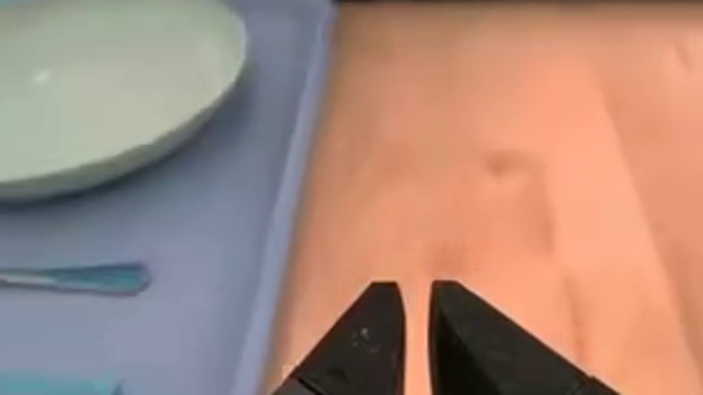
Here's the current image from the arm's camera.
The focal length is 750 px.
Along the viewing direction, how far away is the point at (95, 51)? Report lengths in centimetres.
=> The point at (95, 51) sits 53.7 centimetres from the camera.
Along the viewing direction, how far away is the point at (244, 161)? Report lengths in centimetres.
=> The point at (244, 161) sits 43.5 centimetres from the camera.
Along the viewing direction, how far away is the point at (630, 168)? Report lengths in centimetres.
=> The point at (630, 168) sits 41.7 centimetres from the camera.
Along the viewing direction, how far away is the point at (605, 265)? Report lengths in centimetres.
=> The point at (605, 265) sits 35.9 centimetres from the camera.
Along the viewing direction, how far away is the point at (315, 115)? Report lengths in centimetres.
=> The point at (315, 115) sits 44.1 centimetres from the camera.
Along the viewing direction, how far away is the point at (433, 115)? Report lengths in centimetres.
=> The point at (433, 115) sits 46.7 centimetres from the camera.
